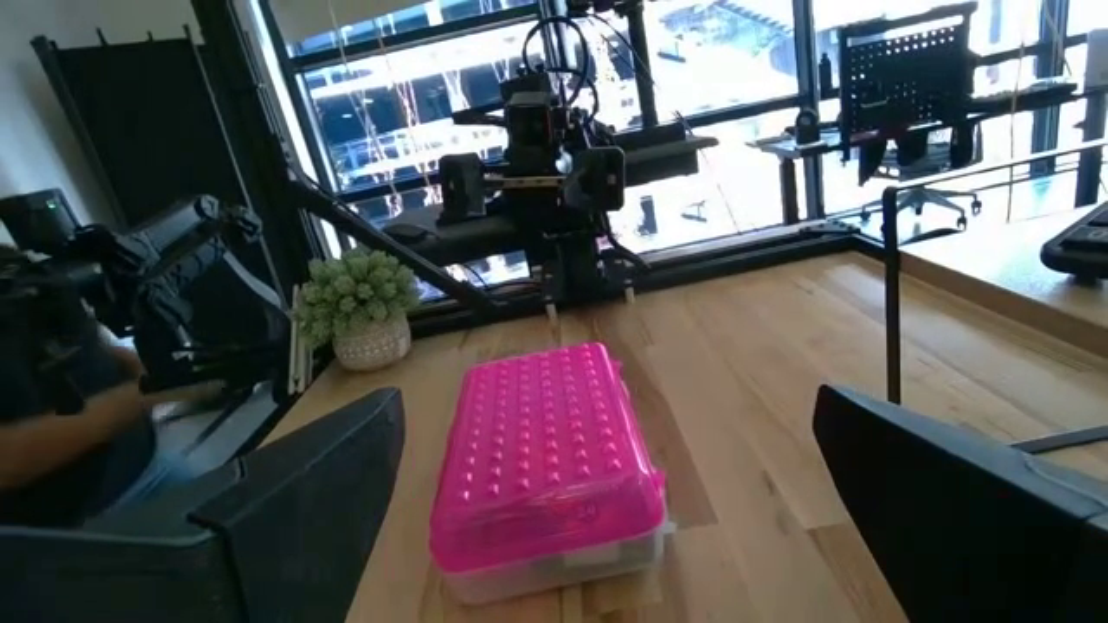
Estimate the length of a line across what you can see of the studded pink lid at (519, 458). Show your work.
Physical size ≈ 11.6 cm
Opposite edges: (441, 474), (640, 435)
Apparent size = √((640 - 441)² + (474 - 435)²) = 203 px
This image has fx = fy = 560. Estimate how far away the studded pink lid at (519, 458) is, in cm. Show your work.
Depth = focal length · physical size / apparent size = 560 · 11.6 / 203 = 32.0 cm
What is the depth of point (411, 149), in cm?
322.3
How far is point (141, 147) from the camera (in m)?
2.006
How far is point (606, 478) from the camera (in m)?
0.291
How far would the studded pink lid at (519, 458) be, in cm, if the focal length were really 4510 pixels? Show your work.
Depth = focal length · physical size / apparent size = 4510 · 11.6 / 203 = 257.7 cm
